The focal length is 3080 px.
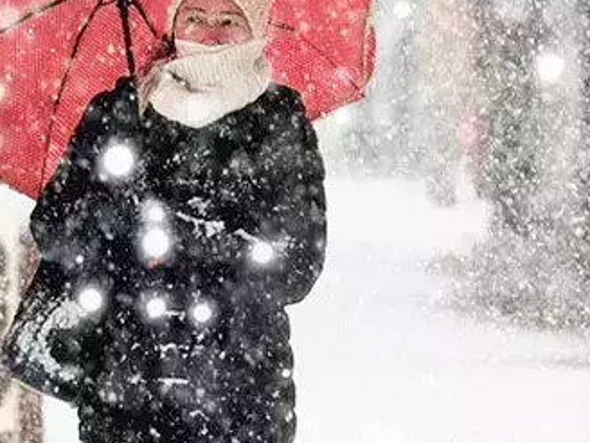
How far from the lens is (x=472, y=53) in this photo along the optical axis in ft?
88.6

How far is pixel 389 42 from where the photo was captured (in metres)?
47.6

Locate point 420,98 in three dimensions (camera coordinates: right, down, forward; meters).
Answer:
(1.77, -1.74, 43.62)

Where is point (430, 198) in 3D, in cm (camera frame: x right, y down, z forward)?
(168, -28, 3827)

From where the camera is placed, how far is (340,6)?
291 inches

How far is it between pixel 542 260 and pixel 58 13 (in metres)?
16.2

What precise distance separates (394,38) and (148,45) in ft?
132

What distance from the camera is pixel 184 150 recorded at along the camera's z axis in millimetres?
6445

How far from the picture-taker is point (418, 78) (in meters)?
42.6

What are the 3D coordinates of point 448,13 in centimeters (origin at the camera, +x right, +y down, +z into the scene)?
(148, -199, 2962)

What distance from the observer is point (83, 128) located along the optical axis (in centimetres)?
654

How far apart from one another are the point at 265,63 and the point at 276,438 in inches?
31.2

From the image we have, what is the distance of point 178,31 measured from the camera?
6.54 meters

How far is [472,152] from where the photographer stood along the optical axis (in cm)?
2948

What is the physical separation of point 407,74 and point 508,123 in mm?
20478

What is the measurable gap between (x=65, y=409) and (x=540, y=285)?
705cm

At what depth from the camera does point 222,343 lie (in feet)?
20.9

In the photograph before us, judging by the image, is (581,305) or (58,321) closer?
(58,321)

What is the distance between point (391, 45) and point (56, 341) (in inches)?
1605
